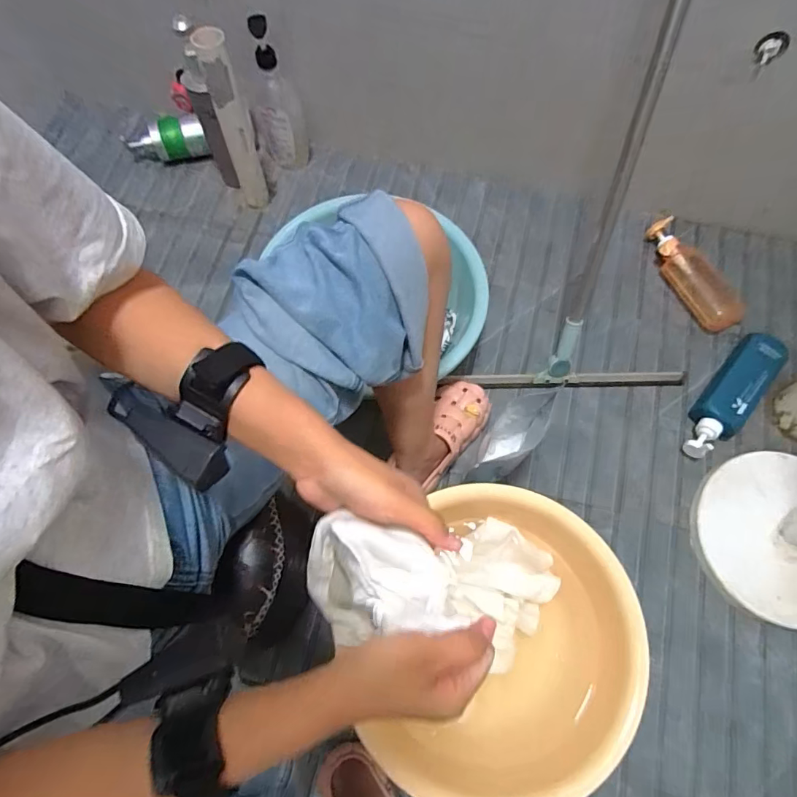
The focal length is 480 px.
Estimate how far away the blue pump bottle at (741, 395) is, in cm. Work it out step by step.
Edge pixels: (774, 336), (689, 458)
Real size ≈ 25.8 cm
Size in pixels = √((774 - 689)² + (458 - 336)²) = 149 px
Depth = focal length × real size / size in pixels = 480 × 25.8 / 149 = 83.1 cm
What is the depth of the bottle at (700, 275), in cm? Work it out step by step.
Edge pixels: (649, 226), (732, 327)
Real size ≈ 25.3 cm
Size in pixels = √((732 - 649)² + (327 - 226)²) = 131 px
Depth = focal length × real size / size in pixels = 480 × 25.3 / 131 = 92.7 cm
